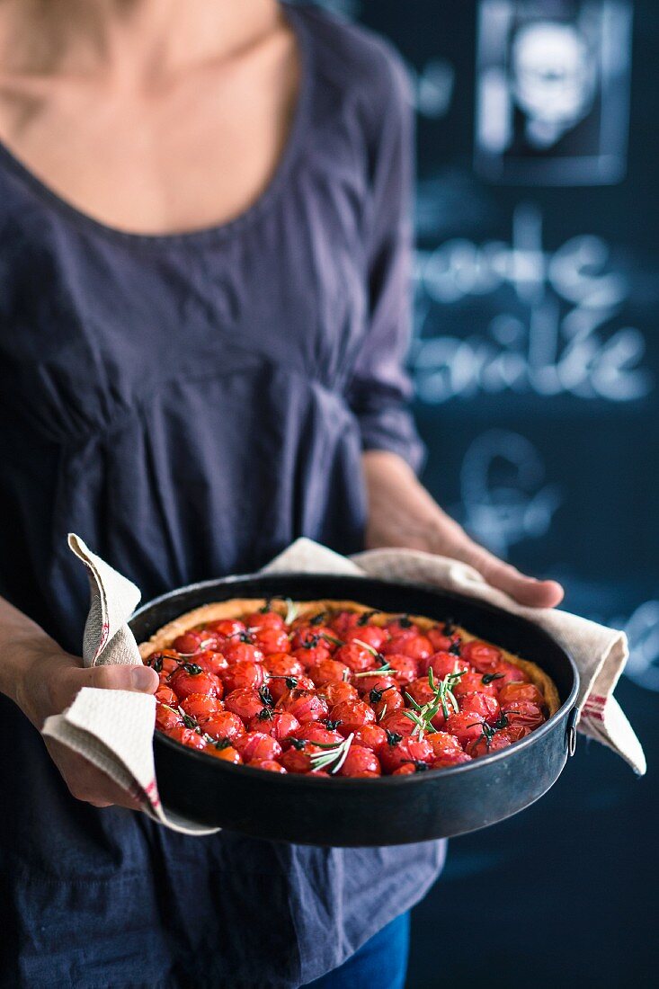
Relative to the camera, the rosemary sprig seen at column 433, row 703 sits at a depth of 890 mm.
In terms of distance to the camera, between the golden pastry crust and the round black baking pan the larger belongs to the golden pastry crust.
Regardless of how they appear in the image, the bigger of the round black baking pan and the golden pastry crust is the golden pastry crust.
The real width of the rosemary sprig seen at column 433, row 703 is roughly 31 mm.
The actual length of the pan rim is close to 257 mm.
